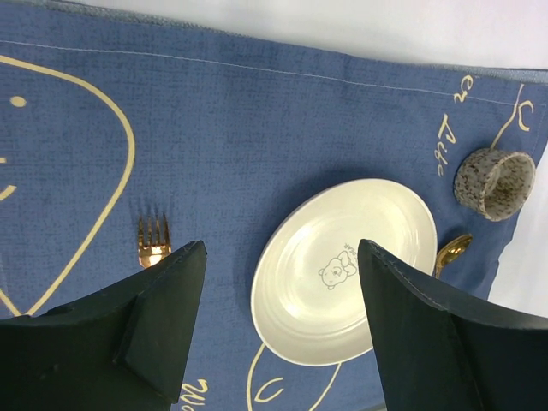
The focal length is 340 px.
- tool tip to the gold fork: 14.9 cm
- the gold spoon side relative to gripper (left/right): Right
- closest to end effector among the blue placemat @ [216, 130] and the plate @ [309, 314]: The blue placemat
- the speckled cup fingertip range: 26.2 cm
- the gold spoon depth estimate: 37.6 cm
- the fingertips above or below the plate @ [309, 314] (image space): Above
